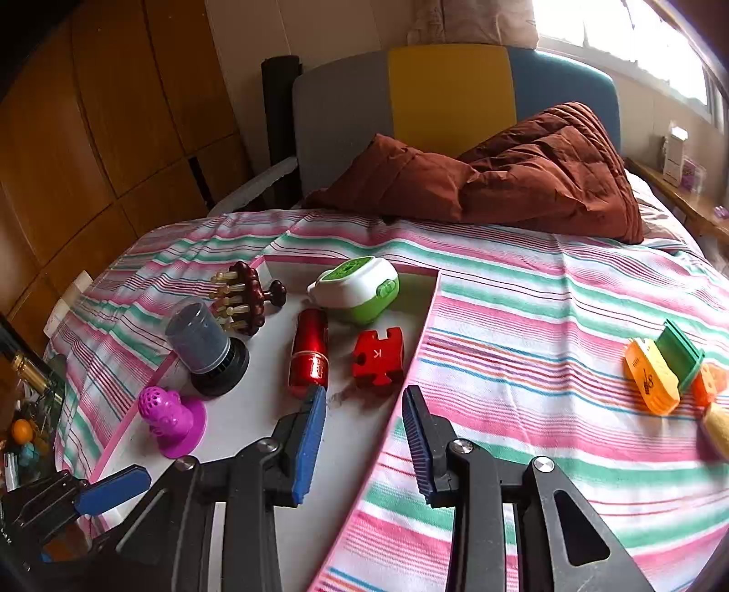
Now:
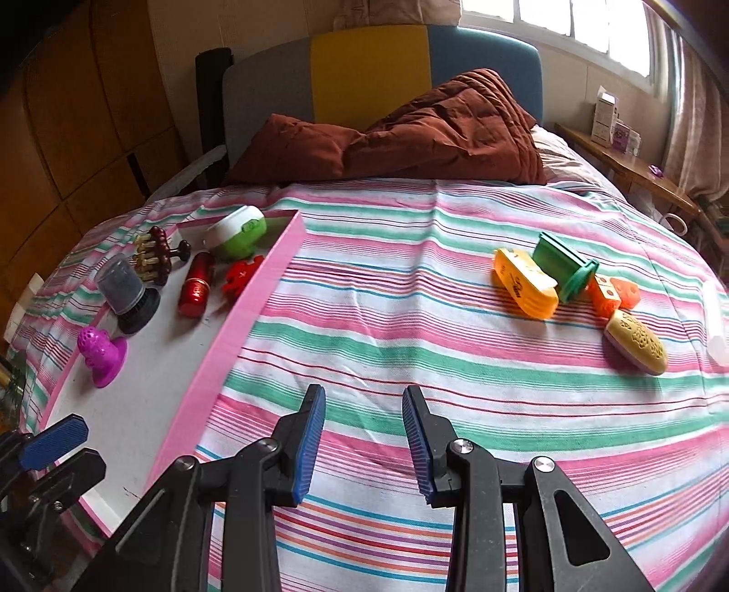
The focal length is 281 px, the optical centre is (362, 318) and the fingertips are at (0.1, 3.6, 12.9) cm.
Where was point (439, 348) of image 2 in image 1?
[589, 456]
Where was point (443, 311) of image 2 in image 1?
[591, 413]
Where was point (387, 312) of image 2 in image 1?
[542, 412]
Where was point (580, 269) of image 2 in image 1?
[695, 365]
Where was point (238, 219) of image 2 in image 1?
[370, 278]
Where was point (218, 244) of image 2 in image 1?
[340, 306]
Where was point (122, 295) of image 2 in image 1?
[201, 353]
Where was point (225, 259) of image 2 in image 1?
[344, 321]
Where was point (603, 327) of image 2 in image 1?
[699, 418]
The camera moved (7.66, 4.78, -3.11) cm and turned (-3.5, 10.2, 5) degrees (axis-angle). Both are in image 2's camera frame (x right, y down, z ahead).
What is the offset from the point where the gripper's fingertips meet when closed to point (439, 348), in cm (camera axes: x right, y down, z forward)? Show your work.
Match in image 1: (589, 456)
Lens distortion: too large to triangulate
Estimated depth ≈ 17.8 cm
Right of the camera = (x − centre x) × depth ÷ focal length = (439 − 362) × 17.8 ÷ 281 = 4.9 cm
Down from the camera = (y − centre y) × depth ÷ focal length = (348 − 318) × 17.8 ÷ 281 = 1.9 cm
Offset = (right, down, depth) − fingertips = (4.9, 1.9, 17.8) − (0.1, 3.6, 12.9) = (4.8, -1.7, 4.9) cm
If I closed now, would that point be between the fingertips? no
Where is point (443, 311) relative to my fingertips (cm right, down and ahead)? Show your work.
Match in image 1: (591, 413)
Lens distortion: too large to triangulate
Estimated depth ≈ 19.8 cm
Right of the camera ≈ 5.9 cm
Down from the camera ≈ -0.5 cm
Offset = (right, down, depth) − fingertips = (5.9, -0.5, 19.8) − (0.1, 3.6, 12.9) = (5.8, -4.1, 6.9) cm
If I closed now, would that point be between the fingertips? no
